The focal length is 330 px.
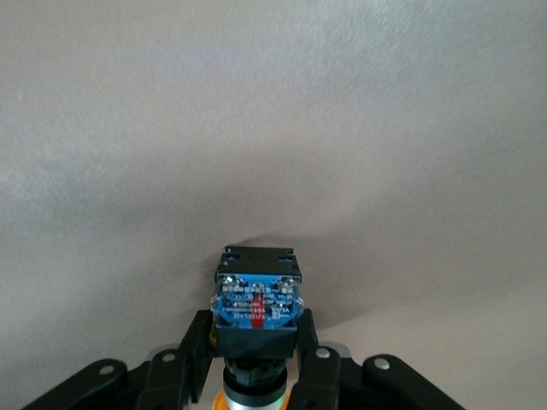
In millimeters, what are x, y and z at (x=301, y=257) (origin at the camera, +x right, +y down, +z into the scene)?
(12, 24, 157)

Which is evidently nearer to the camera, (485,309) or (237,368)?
(237,368)

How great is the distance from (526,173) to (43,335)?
24.3cm

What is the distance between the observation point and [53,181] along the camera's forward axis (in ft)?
0.468

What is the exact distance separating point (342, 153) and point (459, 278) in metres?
0.087

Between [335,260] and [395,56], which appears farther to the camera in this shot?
[335,260]

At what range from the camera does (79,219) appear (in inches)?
5.81

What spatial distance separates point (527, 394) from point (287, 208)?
0.173 m

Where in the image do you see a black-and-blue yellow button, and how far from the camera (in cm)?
(255,307), 13.1 cm

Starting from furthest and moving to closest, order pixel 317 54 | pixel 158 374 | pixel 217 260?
pixel 217 260 → pixel 317 54 → pixel 158 374

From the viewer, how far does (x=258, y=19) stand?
13.0 centimetres

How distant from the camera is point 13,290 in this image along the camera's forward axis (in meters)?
0.155

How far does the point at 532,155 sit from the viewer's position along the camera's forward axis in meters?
0.148

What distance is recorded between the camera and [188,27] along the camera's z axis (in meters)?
0.130

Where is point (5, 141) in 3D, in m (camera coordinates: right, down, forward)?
(-0.113, -0.027, 0.138)

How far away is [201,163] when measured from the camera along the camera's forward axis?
0.471 ft

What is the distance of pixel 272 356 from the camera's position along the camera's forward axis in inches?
5.23

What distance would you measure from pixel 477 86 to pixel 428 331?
12.0 centimetres
